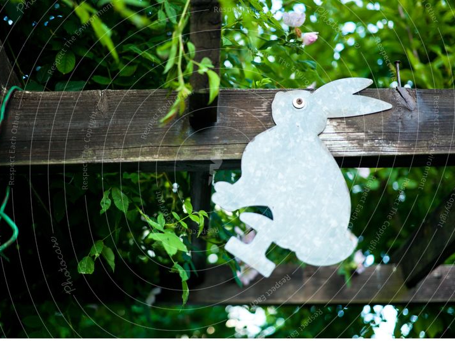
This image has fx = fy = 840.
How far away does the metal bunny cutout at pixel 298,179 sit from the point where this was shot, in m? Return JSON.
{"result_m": 1.200}
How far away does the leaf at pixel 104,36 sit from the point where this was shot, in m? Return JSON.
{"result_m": 0.989}
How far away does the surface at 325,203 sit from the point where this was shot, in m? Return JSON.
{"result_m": 1.181}
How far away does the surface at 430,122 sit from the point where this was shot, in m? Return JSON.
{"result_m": 1.291}
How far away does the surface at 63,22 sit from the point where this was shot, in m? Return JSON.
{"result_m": 1.413}
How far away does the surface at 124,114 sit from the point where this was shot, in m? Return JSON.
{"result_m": 1.290}
